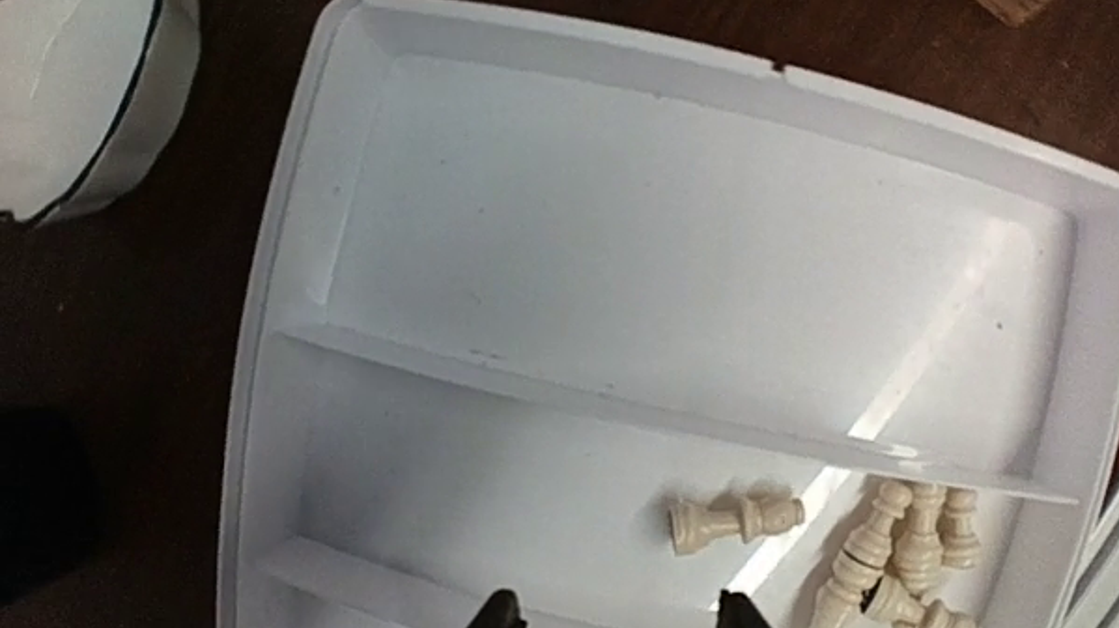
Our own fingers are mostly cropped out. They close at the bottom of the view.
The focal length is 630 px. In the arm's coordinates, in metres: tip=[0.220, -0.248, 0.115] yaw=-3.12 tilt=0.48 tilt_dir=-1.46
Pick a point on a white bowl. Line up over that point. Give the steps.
White bowl: pixel (101, 10)
Going straight down, the gripper lands at: (636, 478)
Error right in the image ≈ -0.246 m
Error up in the image ≈ 0.190 m
Image right, in the arm's axes = (cos(yaw), sin(yaw)) = (cos(-3.12), sin(-3.12)) = (-1.000, -0.022)
Image up, in the arm's axes = (-sin(yaw), cos(yaw)) = (0.022, -1.000)
Move = error right × image right + error up × image up = -0.246 × (-1.000, -0.022) + 0.190 × (0.022, -1.000) = (0.250, -0.185) m
Target = tip + move = (0.220, -0.248) + (0.250, -0.185) = (0.470, -0.433) m
Length of the move = √(0.250² + (-0.185)²) = 0.311 m
Lined up before the move (within 0.02 m)? 0.311 ≥ 0.02, so no
